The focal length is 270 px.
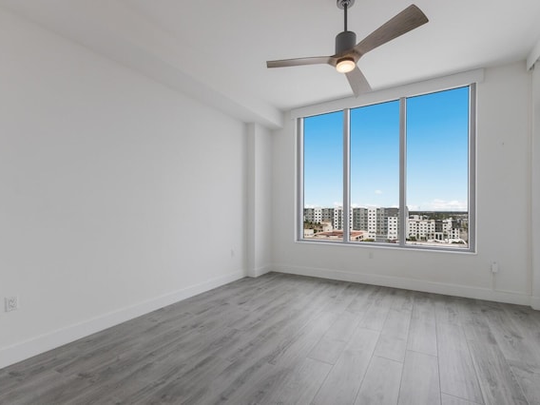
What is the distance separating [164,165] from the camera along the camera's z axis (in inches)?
132

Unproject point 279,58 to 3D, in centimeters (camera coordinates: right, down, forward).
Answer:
(12, -168, 320)

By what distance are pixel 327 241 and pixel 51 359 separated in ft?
12.2

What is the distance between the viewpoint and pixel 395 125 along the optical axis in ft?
13.5

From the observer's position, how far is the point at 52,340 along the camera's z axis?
2.35 meters

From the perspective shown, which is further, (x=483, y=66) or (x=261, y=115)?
(x=261, y=115)

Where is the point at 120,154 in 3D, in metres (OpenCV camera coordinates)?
(-1.53, -0.49, 2.89)

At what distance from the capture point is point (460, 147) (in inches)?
143

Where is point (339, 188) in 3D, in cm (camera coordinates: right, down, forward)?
(121, -24, 465)

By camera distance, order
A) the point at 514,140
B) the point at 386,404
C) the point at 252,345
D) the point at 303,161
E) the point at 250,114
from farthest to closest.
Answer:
the point at 303,161, the point at 250,114, the point at 514,140, the point at 252,345, the point at 386,404

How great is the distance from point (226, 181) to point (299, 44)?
2.20 m

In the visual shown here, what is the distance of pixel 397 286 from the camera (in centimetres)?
388

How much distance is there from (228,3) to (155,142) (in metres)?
1.64

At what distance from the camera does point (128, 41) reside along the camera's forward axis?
2.50 metres

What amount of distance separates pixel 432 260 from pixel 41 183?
4396 millimetres

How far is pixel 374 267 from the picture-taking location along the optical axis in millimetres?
4104

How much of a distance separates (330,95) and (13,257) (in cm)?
417

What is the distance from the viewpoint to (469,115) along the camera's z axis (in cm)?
354

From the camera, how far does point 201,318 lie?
293 cm

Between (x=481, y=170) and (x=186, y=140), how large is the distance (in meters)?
3.79

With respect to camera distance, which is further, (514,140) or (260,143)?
(260,143)

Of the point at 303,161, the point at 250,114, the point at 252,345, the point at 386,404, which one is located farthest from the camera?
the point at 303,161
